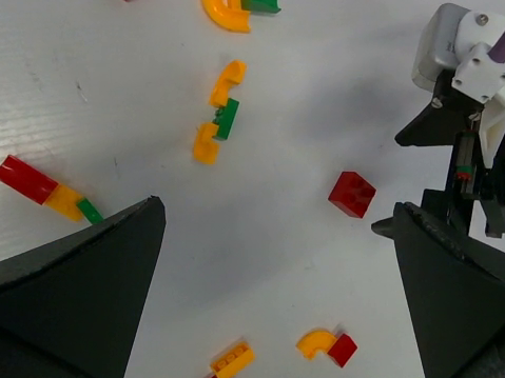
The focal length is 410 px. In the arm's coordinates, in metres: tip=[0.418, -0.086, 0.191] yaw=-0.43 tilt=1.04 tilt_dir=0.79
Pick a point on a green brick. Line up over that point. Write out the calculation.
Green brick: at (226, 114)
Going straight down, the gripper lands at: (164, 194)
Error right in the image ≈ 0.040 m
Error up in the image ≈ 0.061 m
Image right, in the arm's axes = (cos(yaw), sin(yaw)) = (cos(-0.43), sin(-0.43)) = (0.909, -0.417)
Image up, in the arm's axes = (-sin(yaw), cos(yaw)) = (0.417, 0.909)
Move = error right · image right + error up · image up = 0.040 · (0.909, -0.417) + 0.061 · (0.417, 0.909) = (0.062, 0.039) m
Goal = tip + move = (0.418, -0.086) + (0.062, 0.039) = (0.480, -0.047) m
Length of the move = √(0.062² + 0.039²) = 0.073 m
Lined up to begin with (within 0.02 m)? 0.073 ≥ 0.02, so no
